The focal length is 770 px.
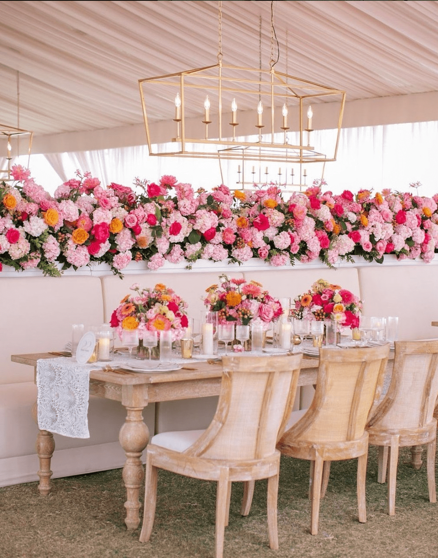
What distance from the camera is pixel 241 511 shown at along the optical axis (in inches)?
140

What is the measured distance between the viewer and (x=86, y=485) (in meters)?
4.04

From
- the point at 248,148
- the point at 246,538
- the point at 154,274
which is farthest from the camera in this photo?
the point at 248,148

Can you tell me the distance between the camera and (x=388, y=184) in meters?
10.3

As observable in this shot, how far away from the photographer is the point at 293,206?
19.1ft

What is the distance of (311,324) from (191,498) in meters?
1.11

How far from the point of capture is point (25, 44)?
9.34 m

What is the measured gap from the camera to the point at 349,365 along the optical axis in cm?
324

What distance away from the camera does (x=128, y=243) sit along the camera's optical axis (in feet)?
16.5

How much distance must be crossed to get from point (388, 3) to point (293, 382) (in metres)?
3.06

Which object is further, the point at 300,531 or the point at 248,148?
the point at 248,148

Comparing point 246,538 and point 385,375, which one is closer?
point 246,538

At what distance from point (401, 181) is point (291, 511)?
731 cm

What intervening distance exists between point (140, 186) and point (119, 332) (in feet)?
5.85

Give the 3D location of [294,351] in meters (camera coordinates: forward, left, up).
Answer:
(4.01, -0.39, -0.38)

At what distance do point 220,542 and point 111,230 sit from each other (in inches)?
98.3

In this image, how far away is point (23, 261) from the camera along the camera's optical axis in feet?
15.4

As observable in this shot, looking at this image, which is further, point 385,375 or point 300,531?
point 385,375

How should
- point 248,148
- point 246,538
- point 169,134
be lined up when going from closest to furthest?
point 246,538 < point 248,148 < point 169,134

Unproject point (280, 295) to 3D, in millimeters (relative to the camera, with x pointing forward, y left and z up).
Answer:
(5809, -467, -126)

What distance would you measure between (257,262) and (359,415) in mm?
2632

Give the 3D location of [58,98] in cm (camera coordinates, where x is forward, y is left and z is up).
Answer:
(1200, 252, 284)

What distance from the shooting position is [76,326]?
3.64 metres
